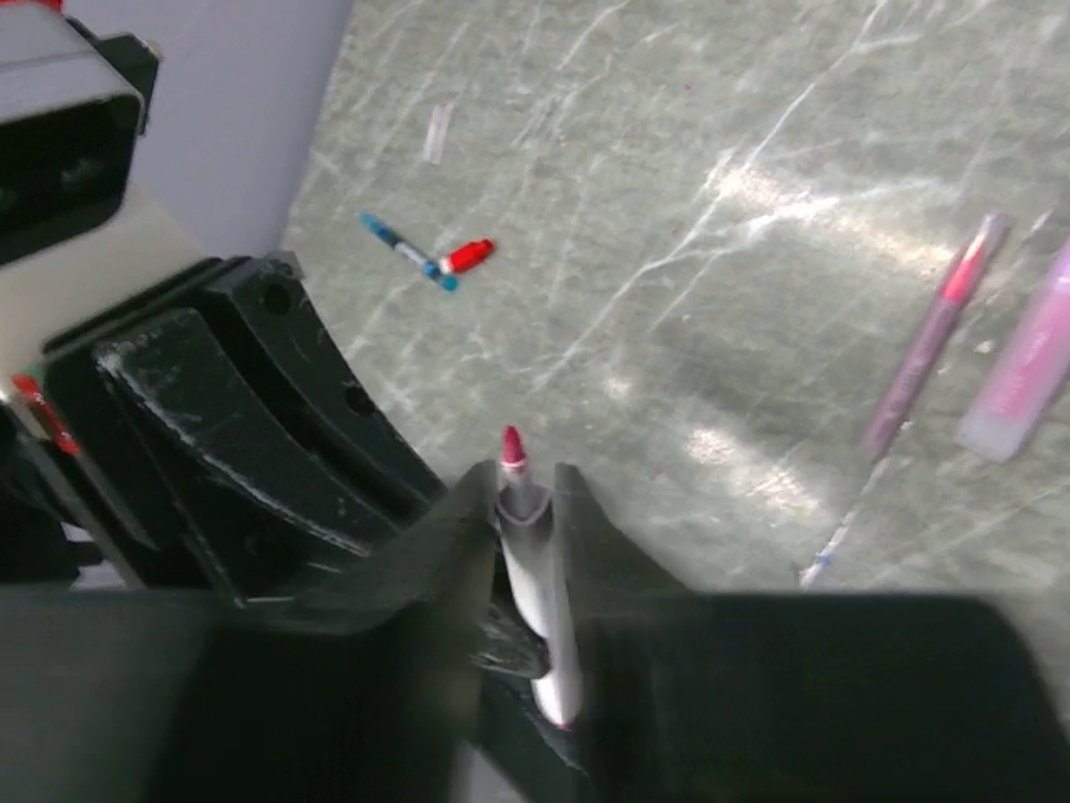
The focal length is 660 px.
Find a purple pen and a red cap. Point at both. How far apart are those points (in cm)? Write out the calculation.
Purple pen: pixel (972, 260), depth ≈ 28.4 cm
Red cap: pixel (470, 255), depth ≈ 44.6 cm
Gap across the image ≈ 24.0 cm
Depth gap = 44.6 − 28.4 = 16.2 cm
Straight-line distance = √(gap across the image² + depth gap²) = √(24.0² + 16.2²) = 29.0 cm
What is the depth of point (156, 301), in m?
0.15
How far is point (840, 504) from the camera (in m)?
0.33
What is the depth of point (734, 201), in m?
0.35
